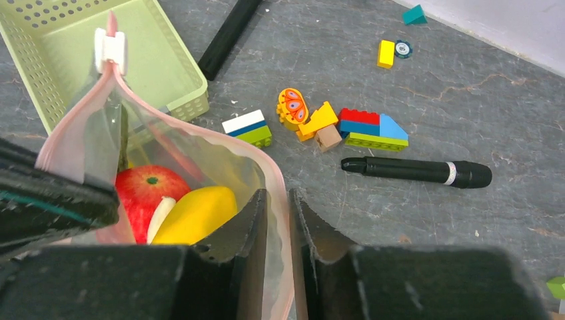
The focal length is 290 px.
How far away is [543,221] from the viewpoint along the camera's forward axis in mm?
476

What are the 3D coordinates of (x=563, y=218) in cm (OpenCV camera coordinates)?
(47.4, 9.6, 48.1)

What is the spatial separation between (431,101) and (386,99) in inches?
3.38

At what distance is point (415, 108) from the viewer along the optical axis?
0.514 metres

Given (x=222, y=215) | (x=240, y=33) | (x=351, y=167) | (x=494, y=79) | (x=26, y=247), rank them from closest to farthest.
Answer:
(x=26, y=247) < (x=222, y=215) < (x=351, y=167) < (x=240, y=33) < (x=494, y=79)

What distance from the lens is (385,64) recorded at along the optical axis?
52.2 cm

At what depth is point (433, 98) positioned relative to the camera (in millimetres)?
523

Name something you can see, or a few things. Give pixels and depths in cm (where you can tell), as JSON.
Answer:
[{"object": "yellow banana", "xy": [196, 213], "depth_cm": 18.5}, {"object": "red tomato", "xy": [150, 187], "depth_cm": 21.6}, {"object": "white slider clip", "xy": [110, 45]}]

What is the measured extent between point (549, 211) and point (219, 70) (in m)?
0.607

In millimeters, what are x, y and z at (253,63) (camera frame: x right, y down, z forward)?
(-49, -174, 511)

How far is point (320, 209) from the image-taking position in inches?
17.69

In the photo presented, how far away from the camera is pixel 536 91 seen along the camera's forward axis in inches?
21.56

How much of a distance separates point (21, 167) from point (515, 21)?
73.8 cm

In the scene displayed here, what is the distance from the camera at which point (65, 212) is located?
106 mm

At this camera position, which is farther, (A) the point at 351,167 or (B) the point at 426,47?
(B) the point at 426,47

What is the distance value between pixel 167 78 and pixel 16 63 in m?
0.192

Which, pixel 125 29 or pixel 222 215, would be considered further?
pixel 125 29

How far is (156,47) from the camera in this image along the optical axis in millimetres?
500
